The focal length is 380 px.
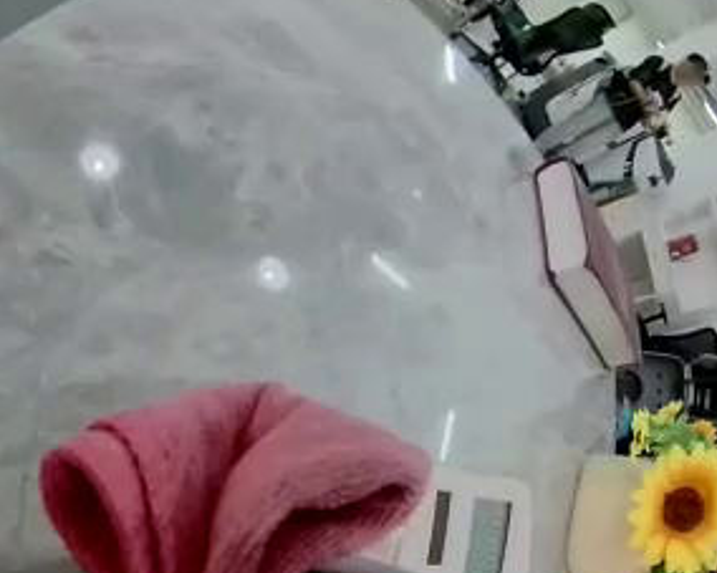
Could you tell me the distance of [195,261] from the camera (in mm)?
133

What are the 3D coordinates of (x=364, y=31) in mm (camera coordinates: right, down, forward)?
(17, -209, 305)

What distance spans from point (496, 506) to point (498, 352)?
0.132 m

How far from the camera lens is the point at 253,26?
21.0cm

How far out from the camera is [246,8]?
21.3 centimetres

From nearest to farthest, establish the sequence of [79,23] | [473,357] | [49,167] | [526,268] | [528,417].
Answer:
[49,167] → [79,23] → [473,357] → [528,417] → [526,268]

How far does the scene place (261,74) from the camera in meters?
0.196

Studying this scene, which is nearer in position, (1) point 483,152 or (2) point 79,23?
(2) point 79,23

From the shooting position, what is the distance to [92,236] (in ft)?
0.352

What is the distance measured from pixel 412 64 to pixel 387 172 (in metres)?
0.165

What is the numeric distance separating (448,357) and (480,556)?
10.9 centimetres

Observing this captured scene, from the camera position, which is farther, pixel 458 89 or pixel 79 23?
pixel 458 89

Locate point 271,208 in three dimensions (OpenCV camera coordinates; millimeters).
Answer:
(-37, -35, 168)

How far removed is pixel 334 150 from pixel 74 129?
0.440 feet

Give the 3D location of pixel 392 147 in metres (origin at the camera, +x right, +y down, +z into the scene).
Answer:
(0.025, -0.090, 0.258)

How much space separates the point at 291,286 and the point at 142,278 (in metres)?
0.064

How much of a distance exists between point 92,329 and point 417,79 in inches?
13.09

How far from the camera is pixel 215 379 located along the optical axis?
123 mm

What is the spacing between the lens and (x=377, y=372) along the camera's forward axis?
183 mm

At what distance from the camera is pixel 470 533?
152mm

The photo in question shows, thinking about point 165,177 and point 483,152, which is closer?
point 165,177

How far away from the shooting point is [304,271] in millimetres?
169

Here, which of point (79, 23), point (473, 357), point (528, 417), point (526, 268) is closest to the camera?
point (79, 23)
